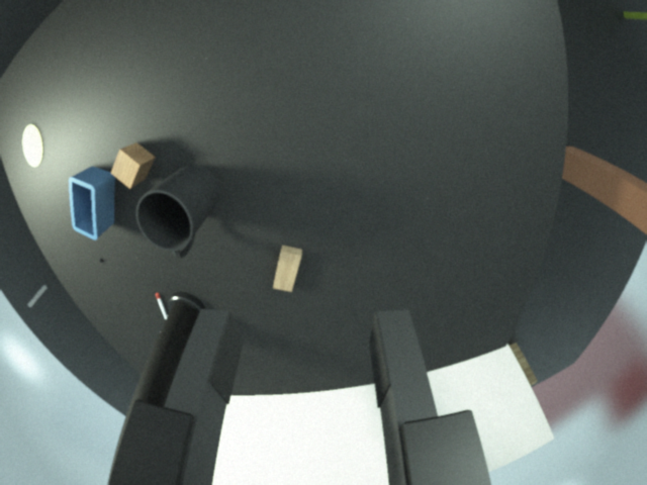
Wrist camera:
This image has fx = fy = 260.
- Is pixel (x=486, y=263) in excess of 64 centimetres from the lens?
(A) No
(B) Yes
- (A)
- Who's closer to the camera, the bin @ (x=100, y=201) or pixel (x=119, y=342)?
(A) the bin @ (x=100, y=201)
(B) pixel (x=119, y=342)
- (A)
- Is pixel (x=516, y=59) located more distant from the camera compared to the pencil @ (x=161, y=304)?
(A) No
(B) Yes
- (A)
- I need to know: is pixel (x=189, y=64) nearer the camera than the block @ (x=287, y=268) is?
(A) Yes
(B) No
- (A)
